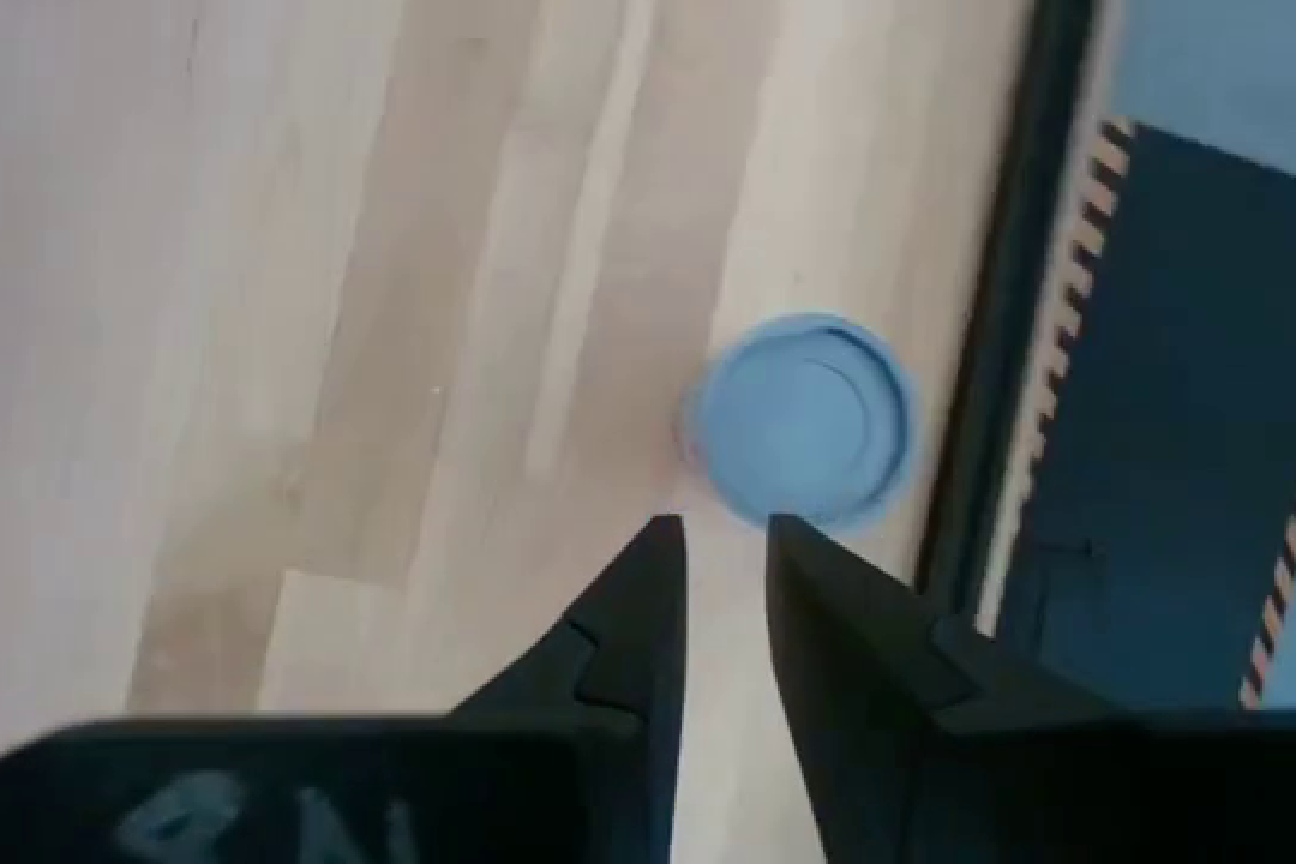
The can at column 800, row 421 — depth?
I'd say 0.221 metres.
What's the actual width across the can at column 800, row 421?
About 0.062 metres, judging by the image.
